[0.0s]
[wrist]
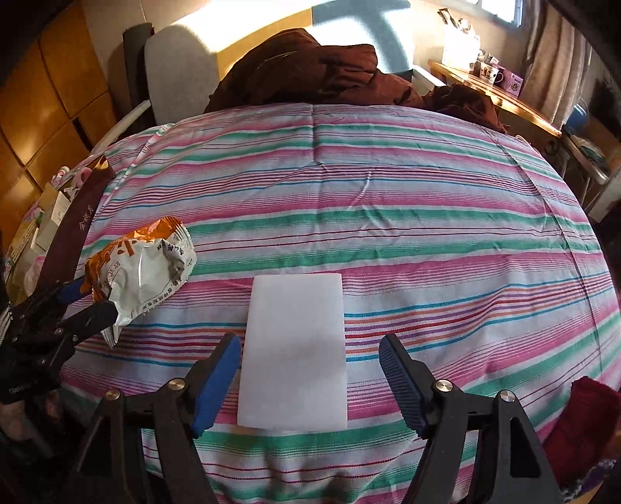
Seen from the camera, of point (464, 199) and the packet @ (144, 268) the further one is point (464, 199).
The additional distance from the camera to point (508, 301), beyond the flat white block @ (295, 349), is 2.4 cm.
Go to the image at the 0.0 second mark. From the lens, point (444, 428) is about 4.9 cm away.
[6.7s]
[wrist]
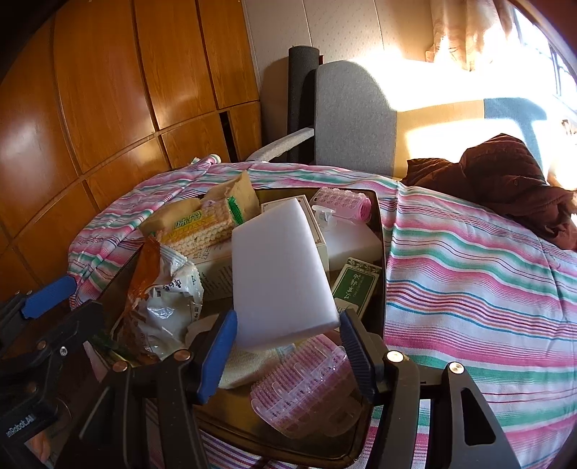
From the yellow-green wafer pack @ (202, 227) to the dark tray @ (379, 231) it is 16.1 cm.
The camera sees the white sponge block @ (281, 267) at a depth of 12.7 cm.
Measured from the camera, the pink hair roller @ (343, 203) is 22.0 cm away.
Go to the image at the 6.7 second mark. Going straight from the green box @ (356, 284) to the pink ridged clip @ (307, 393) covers 8.9 cm.
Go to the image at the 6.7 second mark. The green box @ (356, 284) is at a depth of 16.2 cm.
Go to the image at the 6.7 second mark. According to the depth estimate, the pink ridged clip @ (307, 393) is 10.4 cm from the camera.
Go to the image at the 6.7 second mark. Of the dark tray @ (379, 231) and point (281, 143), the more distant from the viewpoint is point (281, 143).
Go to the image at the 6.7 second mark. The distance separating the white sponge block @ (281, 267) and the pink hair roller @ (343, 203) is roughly 12.6 cm.
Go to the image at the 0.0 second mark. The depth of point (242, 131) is 29.3 cm.
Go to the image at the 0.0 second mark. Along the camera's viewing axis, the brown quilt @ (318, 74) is 27.9 cm out.
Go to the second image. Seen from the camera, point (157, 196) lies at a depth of 50.3 cm.
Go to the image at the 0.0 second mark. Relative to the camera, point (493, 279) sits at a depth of 16.6 cm.
